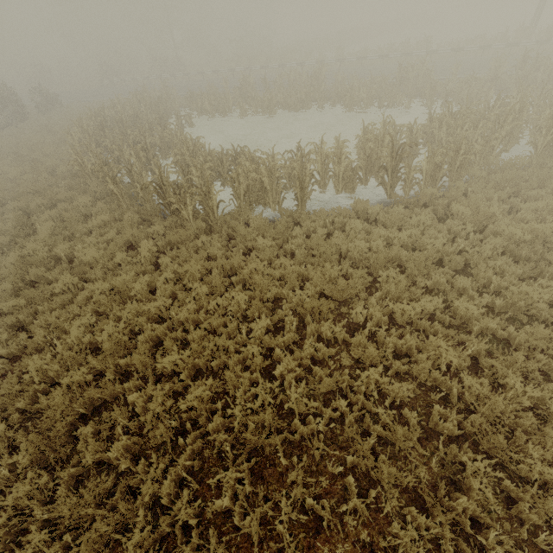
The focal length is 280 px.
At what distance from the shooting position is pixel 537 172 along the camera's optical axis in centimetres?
865

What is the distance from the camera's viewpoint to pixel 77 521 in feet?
12.4

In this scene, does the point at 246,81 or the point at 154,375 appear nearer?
the point at 154,375

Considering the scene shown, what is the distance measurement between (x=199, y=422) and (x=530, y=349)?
19.7 feet

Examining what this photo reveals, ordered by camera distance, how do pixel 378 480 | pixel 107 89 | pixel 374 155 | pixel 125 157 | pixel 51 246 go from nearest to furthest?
pixel 378 480 → pixel 51 246 → pixel 374 155 → pixel 125 157 → pixel 107 89

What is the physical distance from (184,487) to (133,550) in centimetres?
93

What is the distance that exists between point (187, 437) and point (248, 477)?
1.26 meters

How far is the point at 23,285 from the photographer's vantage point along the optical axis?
773cm

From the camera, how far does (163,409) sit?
4.91 meters

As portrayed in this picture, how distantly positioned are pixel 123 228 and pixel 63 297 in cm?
312

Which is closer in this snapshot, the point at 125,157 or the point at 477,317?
the point at 477,317

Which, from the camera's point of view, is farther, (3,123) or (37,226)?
(3,123)

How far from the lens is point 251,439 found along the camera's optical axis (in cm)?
421

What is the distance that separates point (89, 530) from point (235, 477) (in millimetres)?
1940

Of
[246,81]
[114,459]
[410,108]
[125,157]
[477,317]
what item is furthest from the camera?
[246,81]

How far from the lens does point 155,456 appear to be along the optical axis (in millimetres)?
4078

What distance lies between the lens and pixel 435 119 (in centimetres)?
1164

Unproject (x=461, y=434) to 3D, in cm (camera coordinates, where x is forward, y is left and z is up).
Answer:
(427, -286, -243)

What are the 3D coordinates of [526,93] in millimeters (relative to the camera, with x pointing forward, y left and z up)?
(11875, -10743, 7849)

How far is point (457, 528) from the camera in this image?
3461 mm

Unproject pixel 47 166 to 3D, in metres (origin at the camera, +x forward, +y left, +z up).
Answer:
(14.31, 11.87, 5.70)
